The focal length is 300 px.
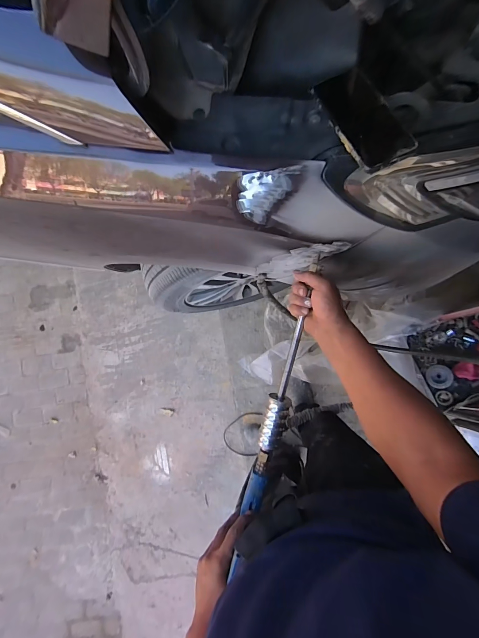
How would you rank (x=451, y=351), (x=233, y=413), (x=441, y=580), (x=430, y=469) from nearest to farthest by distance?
(x=441, y=580) < (x=430, y=469) < (x=451, y=351) < (x=233, y=413)

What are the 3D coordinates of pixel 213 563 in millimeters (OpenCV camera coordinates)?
(-45, 414, 511)

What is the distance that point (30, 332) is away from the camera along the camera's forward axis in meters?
1.77

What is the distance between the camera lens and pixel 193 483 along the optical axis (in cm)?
148.0

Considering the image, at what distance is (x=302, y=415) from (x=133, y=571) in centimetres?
134.7

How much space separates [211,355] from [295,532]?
3.700ft

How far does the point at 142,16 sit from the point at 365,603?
671 millimetres

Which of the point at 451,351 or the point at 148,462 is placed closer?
the point at 451,351

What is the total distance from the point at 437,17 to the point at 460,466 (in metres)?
0.69

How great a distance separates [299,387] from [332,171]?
1036mm

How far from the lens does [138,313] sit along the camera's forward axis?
5.238 ft

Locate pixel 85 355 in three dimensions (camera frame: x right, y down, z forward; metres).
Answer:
(-0.874, 0.210, 1.710)

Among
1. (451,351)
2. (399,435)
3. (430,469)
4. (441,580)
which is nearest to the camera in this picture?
(441,580)

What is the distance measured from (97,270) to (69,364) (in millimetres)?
570

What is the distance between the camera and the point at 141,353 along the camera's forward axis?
1592 millimetres

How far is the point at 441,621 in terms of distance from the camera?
19.6cm

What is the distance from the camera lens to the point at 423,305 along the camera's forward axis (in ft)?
3.69

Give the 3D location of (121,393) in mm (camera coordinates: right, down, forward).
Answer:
(-641, 406, 1630)

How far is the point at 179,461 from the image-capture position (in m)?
1.51

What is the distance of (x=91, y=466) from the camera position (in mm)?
1700

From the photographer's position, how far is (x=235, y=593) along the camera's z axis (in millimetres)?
321

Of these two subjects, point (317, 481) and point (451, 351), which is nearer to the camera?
point (317, 481)

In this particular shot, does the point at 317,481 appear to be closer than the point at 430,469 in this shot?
No
